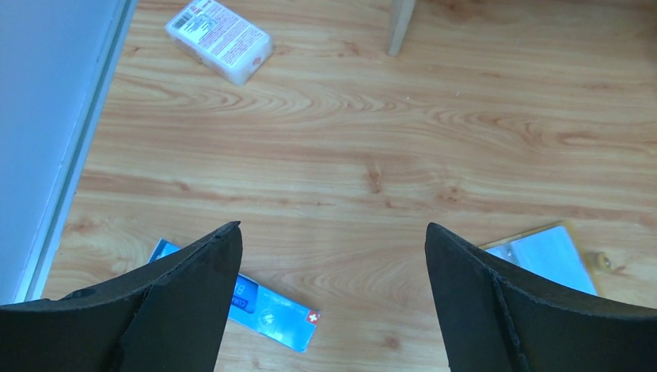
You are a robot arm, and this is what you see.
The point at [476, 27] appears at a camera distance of 46.0 cm.
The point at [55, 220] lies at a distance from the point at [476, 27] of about 58.8 cm.
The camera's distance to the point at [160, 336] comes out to 7.9 cm.
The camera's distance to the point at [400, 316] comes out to 33.8 cm.
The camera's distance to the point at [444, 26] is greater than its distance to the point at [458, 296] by 35.1 cm.
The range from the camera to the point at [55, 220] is 40.9 cm.
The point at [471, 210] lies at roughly 37.6 cm from the camera.
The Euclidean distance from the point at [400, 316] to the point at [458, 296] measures 25.1 cm.
